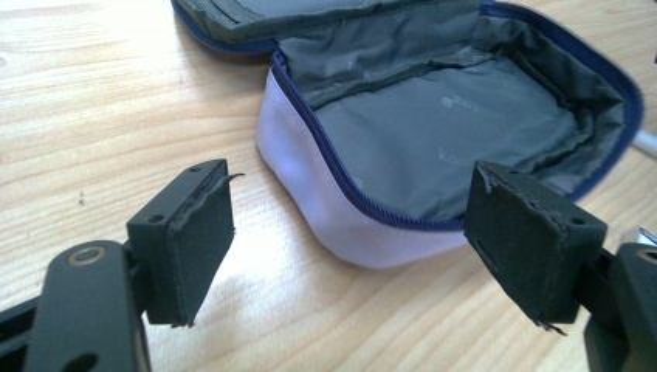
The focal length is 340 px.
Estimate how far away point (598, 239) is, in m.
0.069
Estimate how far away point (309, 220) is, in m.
0.145
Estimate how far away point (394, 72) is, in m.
0.208
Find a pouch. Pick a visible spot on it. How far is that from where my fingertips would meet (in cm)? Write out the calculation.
Where the fingertips would meet: at (358, 192), depth ≈ 11.2 cm
Pouch: at (420, 87), depth ≈ 21.2 cm
Ahead = object depth − fingertip depth = 21.2 − 11.2 = 10.0 cm
Right of the fingertips ≈ 4.8 cm
Down from the fingertips ≈ -6.4 cm
Straight-line distance = √(ahead² + right² + down²) = √(10.0² + 4.8² + (-6.4)²) = 12.8 cm
